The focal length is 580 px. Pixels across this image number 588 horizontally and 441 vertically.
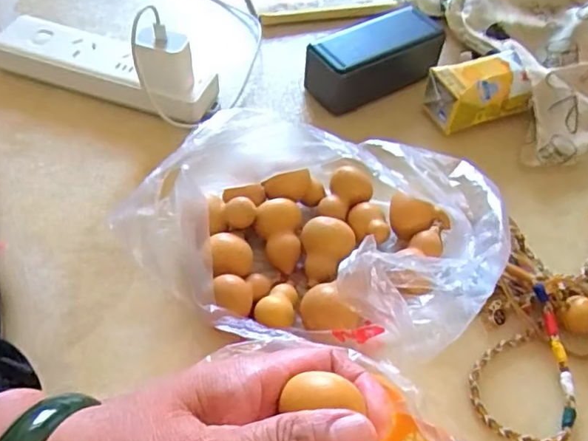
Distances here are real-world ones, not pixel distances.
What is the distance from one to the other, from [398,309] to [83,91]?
36.5 cm

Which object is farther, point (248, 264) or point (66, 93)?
point (66, 93)

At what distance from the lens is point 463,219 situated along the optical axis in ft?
1.17

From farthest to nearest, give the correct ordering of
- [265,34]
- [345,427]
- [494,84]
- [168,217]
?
[265,34] → [494,84] → [168,217] → [345,427]

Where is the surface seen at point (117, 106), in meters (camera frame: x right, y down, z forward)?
(-0.155, -0.101, 0.512)

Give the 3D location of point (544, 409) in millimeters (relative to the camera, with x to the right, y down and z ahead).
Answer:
(159, 120, 361)

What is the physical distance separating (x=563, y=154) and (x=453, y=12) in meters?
0.20

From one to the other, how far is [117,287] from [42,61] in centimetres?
23.9

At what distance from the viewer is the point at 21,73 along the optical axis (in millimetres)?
521

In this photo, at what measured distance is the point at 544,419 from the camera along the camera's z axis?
356 millimetres

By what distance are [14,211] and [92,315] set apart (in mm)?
115

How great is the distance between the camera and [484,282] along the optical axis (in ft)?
1.03

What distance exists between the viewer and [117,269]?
41.1 centimetres

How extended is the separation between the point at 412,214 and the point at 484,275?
108mm

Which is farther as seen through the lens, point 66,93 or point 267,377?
point 66,93

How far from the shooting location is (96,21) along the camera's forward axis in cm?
60.2

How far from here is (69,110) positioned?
51.3cm

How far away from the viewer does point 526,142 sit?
504 mm

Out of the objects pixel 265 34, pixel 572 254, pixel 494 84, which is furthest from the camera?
pixel 265 34

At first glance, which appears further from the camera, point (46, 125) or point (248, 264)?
point (46, 125)

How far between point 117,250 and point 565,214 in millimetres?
355

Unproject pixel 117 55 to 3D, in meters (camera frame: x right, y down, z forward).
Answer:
(-0.156, -0.147, 0.515)

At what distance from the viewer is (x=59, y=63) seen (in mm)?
514
